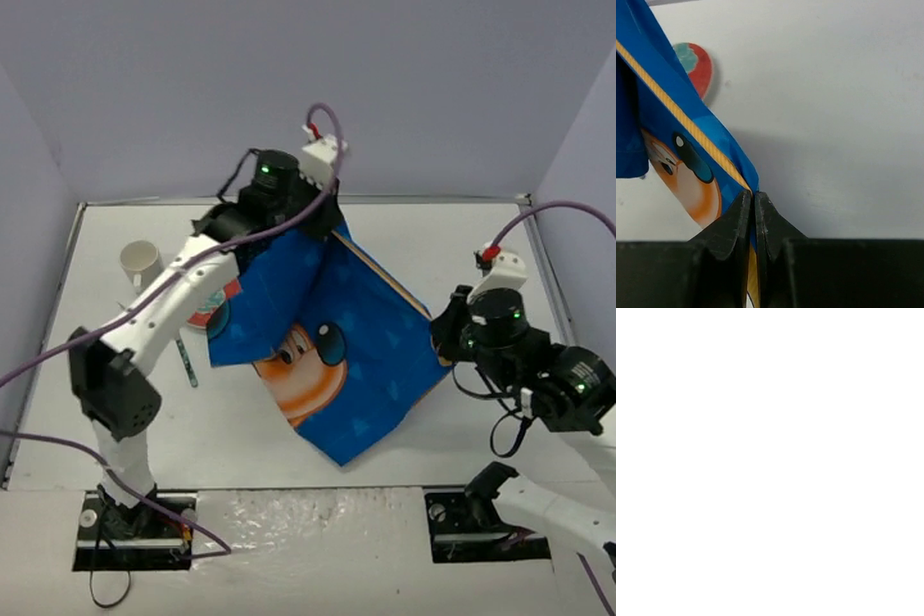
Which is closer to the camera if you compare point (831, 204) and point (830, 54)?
Point (831, 204).

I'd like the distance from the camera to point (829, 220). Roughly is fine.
0.46 m.

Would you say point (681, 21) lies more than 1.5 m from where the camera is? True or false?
False.

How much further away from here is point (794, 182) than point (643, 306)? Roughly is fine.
0.47 m.

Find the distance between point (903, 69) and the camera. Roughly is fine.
0.51 m.

